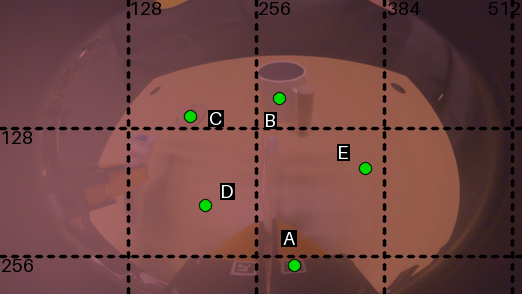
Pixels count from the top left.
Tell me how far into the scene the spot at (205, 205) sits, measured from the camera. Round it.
The camera is 22 centimeters from the spot at (205, 205).
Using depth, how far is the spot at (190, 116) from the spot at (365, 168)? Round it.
Roughly 38 centimeters.
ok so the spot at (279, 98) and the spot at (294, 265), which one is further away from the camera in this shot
The spot at (279, 98) is further.
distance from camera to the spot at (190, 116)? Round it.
Depth: 33 centimeters.
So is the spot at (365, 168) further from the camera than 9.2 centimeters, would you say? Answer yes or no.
yes
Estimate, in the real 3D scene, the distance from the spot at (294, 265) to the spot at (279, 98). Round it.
~24 centimeters
